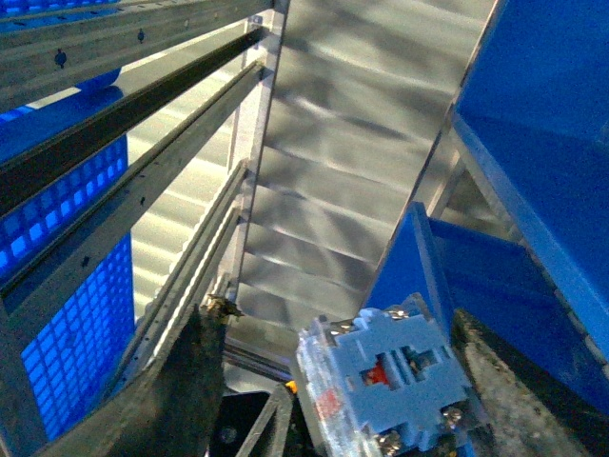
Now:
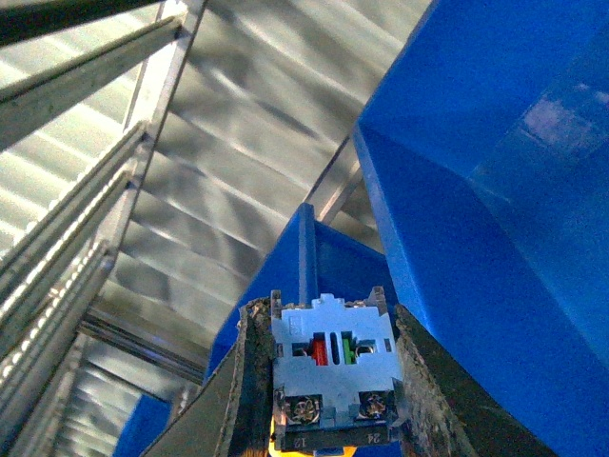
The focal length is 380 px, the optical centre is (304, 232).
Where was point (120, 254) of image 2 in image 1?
[240, 284]
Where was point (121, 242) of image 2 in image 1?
[239, 273]
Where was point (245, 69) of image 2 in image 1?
[327, 90]
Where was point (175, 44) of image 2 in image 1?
[261, 84]
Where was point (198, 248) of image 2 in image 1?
[308, 269]
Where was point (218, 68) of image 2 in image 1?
[301, 96]
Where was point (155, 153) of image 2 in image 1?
[258, 187]
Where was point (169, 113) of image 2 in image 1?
[265, 147]
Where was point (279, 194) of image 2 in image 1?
[378, 203]
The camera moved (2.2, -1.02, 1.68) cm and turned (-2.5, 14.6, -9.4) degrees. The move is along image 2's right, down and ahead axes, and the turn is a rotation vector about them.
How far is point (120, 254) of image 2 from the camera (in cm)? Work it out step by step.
In image 1: (240, 284)
Lens distortion: small
Corrected for the turn = (240, 284) rotated by (2.5, -14.6, 9.4) degrees = (127, 250)
Disparity in x = 127 − 120 = 7 px, too small to triangulate
Depth ≈ 128.7 cm
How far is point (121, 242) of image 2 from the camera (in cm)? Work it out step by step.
In image 1: (239, 273)
Lens distortion: small
Corrected for the turn = (239, 273) rotated by (2.5, -14.6, 9.4) degrees = (128, 239)
Disparity in x = 128 − 121 = 7 px, too small to triangulate
Depth ≈ 124.4 cm
